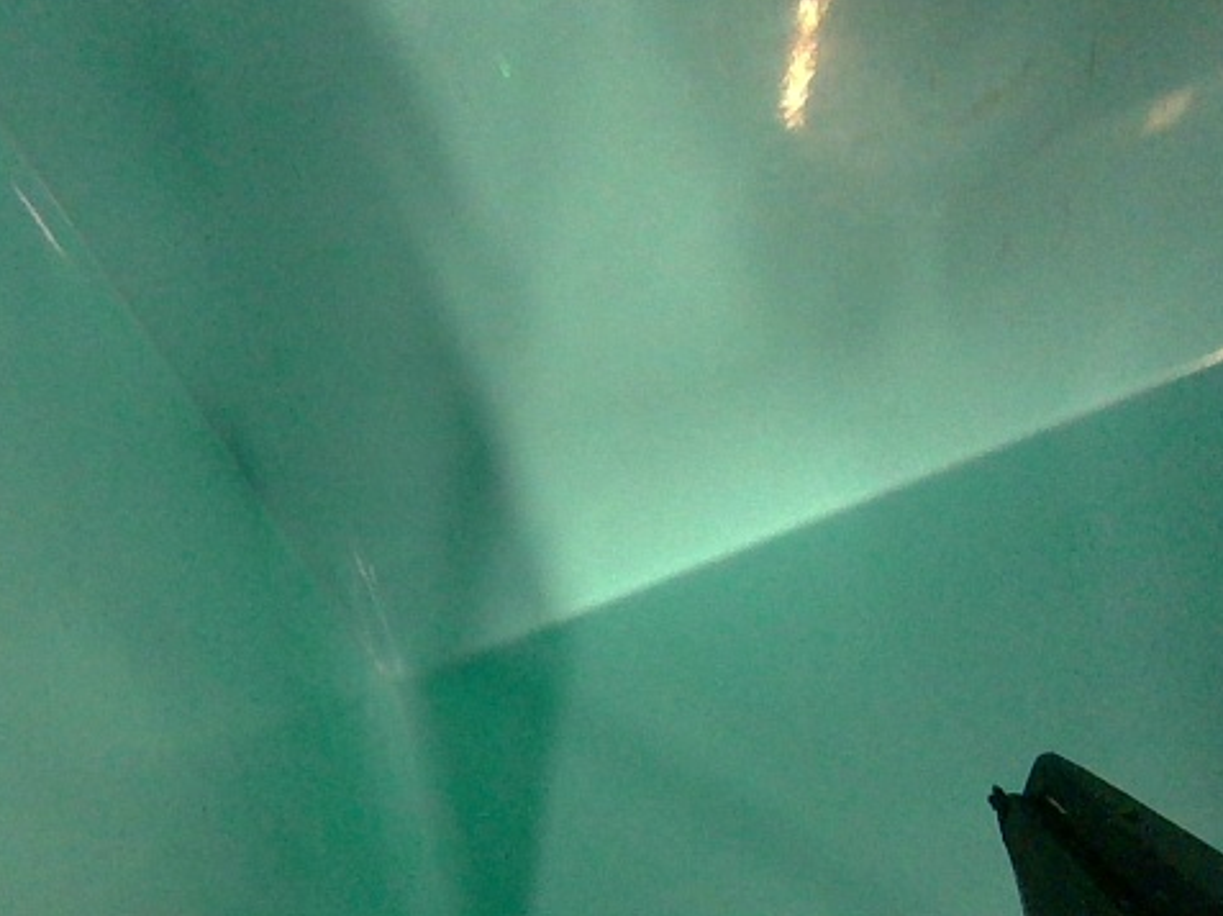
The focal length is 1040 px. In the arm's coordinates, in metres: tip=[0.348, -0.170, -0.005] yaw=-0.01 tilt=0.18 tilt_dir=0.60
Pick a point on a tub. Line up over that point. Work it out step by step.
Tub: pixel (416, 447)
Where the gripper would land: (453, 462)
Gap right in the image ≈ -0.006 m
Gap up in the image ≈ 0.003 m
Image right, in the arm's axes = (cos(yaw), sin(yaw)) = (cos(-0.01), sin(-0.01)) = (1.000, -0.010)
Image up, in the arm's axes = (-sin(yaw), cos(yaw)) = (0.010, 1.000)
Move = gap right * image right + gap up * image up = -0.006 * (1.000, -0.010) + 0.003 * (0.010, 1.000) = (-0.006, 0.003) m
Goal = tip + move = (0.348, -0.170) + (-0.006, 0.003) = (0.342, -0.167) m
Distance to move = sqrt((-0.006)^2 + 0.003^2) = 0.007 m
Lined up to begin with (within 0.02 m)? 0.007 < 0.02, so yes
